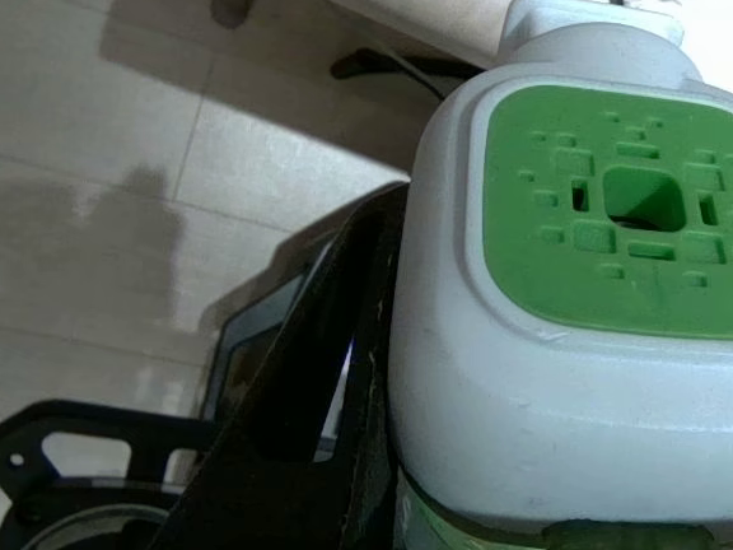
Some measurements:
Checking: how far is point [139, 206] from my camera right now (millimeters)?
About 1124 mm.
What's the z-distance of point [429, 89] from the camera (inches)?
About 44.9 in.
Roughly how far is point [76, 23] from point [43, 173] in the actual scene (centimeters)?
About 18.8 cm.
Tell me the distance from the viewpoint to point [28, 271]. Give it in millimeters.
About 1122 mm.
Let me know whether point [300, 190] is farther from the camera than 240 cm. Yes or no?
No.
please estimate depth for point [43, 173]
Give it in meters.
About 1.100 m.
